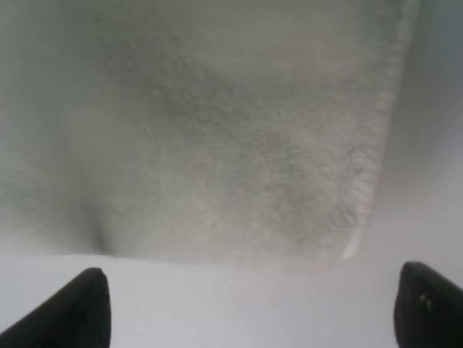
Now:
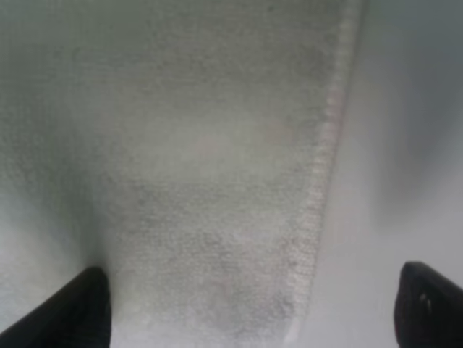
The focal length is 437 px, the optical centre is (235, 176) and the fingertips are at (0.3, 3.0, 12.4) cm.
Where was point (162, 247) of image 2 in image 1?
[232, 142]
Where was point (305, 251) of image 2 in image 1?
[372, 158]
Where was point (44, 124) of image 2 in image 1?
out of view
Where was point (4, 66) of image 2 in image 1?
out of view
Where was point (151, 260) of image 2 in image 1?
[221, 154]
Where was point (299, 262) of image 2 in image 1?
[366, 169]
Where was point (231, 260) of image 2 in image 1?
[298, 163]
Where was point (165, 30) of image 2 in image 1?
out of view
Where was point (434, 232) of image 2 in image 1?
out of view
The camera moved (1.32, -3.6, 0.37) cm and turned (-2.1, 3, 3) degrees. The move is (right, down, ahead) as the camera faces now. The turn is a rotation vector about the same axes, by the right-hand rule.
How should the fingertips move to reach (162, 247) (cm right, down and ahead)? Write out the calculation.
Same point in image 1: (232, 142)
Lens distortion: small
With the camera's turn undone = (232, 142) rotated by (2.1, -3, -3) degrees = (207, 127)
Disparity in y = 127 - 247 = -120 px
Pixels from centre = 127 - 176 = -49 px
Depth = (focal length × move down - pixels from centre × move ahead) / disparity = (437 × (-3.6) - (-49) × 0.37) / (-120) = (-1573.2 - (-18.13)) / (-120) = -1555.07 / (-120) = 13.0 cm
Right of the camera = (x - centre x) × depth / focal length = (162 - 235) × 13.0 / 437 = -2.2 cm
Down from the camera = (y - centre y) × depth / focal length = (247 - 176) × 13.0 / 437 = 2.1 cm
From the fingertips = (right, down, depth) - fingertips = (-2.2, 2.1, 13.0) - (0.3, 3.0, 12.4) = (-2.5, -0.9, 0.6) cm
If I closed now, would that point be between the fingertips? maybe
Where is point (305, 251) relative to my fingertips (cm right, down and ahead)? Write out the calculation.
Same point in image 1: (372, 158)
Lens distortion: small
With the camera's turn undone = (372, 158) rotated by (2.1, -3, -3) degrees = (346, 136)
Disparity in y = 136 - 251 = -115 px
Pixels from centre = 136 - 176 = -40 px
Depth = (focal length × move down - pixels from centre × move ahead) / disparity = (437 × (-3.6) - (-40) × 0.37) / (-115) = (-1573.2 - (-14.8)) / (-115) = -1558.4 / (-115) = 13.6 cm
Right of the camera = (x - centre x) × depth / focal length = (305 - 235) × 13.6 / 437 = 2.2 cm
Down from the camera = (y - centre y) × depth / focal length = (251 - 176) × 13.6 / 437 = 2.3 cm
From the fingertips = (right, down, depth) - fingertips = (2.2, 2.3, 13.6) - (0.3, 3.0, 12.4) = (1.9, -0.7, 1.2) cm
If I closed now, would that point be between the fingertips? maybe
